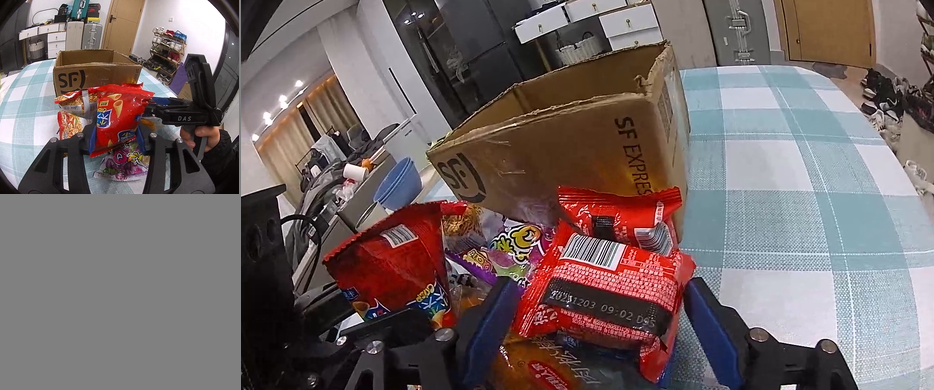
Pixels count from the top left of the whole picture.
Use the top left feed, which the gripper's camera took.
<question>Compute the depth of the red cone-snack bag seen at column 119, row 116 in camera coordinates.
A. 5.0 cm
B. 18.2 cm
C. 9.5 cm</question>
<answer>C. 9.5 cm</answer>
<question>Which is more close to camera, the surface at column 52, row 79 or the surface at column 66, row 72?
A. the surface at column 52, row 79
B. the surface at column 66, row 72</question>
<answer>B. the surface at column 66, row 72</answer>
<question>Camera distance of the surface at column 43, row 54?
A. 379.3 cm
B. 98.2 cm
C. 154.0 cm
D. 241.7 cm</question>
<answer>C. 154.0 cm</answer>
